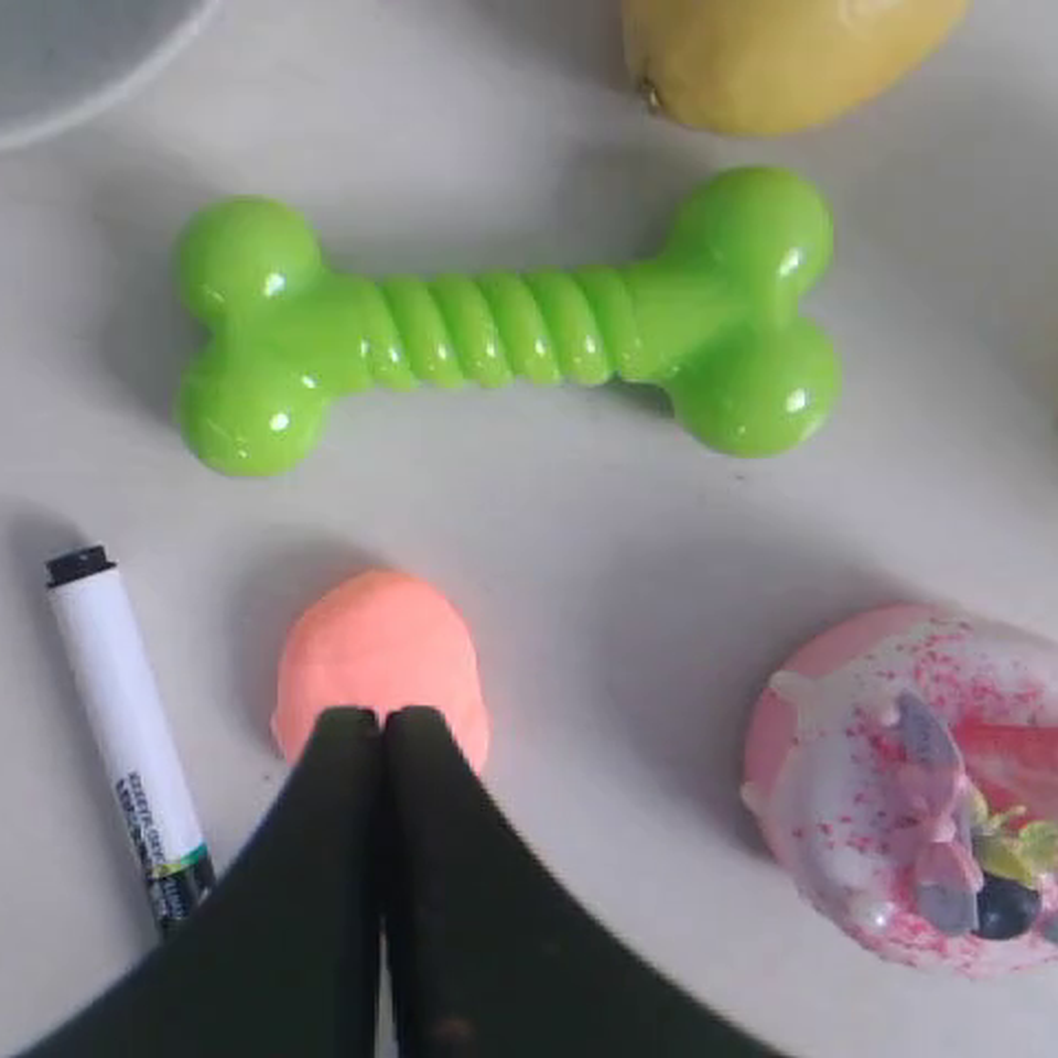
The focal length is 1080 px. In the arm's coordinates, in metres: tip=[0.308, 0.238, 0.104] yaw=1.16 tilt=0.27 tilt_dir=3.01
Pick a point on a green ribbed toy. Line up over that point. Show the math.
Green ribbed toy: pixel (695, 320)
Where the gripper would land: (408, 596)
Gap right in the image: about 0.055 m
Gap up in the image: about 0.058 m
Image right, in the arm's axes = (cos(yaw), sin(yaw)) = (cos(1.16), sin(1.16)) = (0.399, 0.917)
Image up, in the arm's axes = (-sin(yaw), cos(yaw)) = (-0.917, 0.399)
Move = gap right * image right + gap up * image up = 0.055 * (0.399, 0.917) + 0.058 * (-0.917, 0.399) = (-0.031, 0.074) m
New position = tip + move = (0.308, 0.238) + (-0.031, 0.074) = (0.277, 0.312) m
Length of the move = sqrt((-0.031)^2 + 0.074^2) = 0.080 m
Lined up before moving (within 0.02 m)? 0.080 >= 0.02, so no
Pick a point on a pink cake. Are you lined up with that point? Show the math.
Pink cake: pixel (911, 787)
Where the gripper would land: (408, 596)
Gap right in the image: about 0.089 m
Gap up in the image: about -0.024 m
Image right, in the arm's axes = (cos(yaw), sin(yaw)) = (cos(1.16), sin(1.16)) = (0.399, 0.917)
Image up, in the arm's axes = (-sin(yaw), cos(yaw)) = (-0.917, 0.399)
Move = gap right * image right + gap up * image up = 0.089 * (0.399, 0.917) + (-0.024) * (-0.917, 0.399) = (0.058, 0.072) m
New position = tip + move = (0.308, 0.238) + (0.058, 0.072) = (0.366, 0.310) m
Length of the move = sqrt(0.058^2 + 0.072^2) = 0.092 m
Lined up (within 0.02 m)? 0.092 >= 0.02, so no
